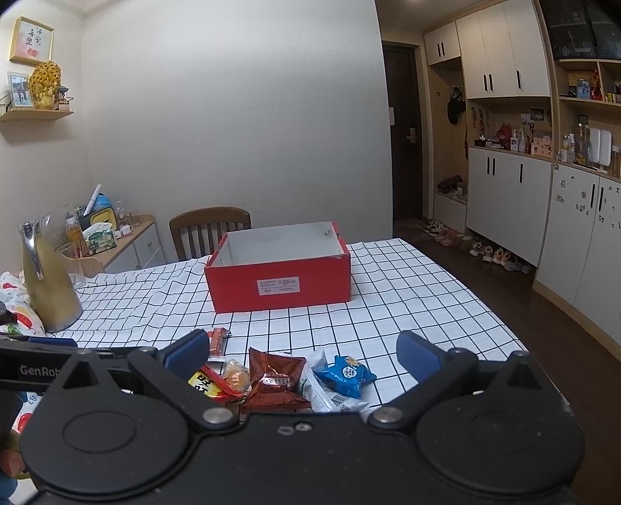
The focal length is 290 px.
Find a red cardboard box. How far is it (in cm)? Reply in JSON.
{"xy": [296, 265], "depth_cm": 52.4}
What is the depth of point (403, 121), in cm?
277.4
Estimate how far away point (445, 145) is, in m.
2.75
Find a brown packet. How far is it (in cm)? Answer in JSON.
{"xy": [274, 376], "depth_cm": 33.0}
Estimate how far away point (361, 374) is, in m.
0.35
